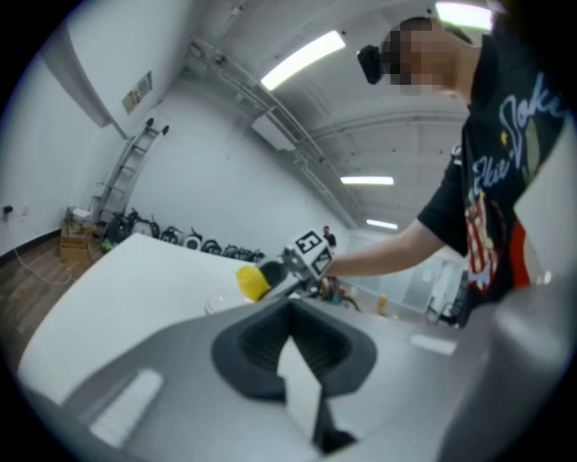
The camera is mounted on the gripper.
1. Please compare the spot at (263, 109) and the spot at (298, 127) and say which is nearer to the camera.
spot at (263, 109)
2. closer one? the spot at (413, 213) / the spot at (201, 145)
spot at (201, 145)
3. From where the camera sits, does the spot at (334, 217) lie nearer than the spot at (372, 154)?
no
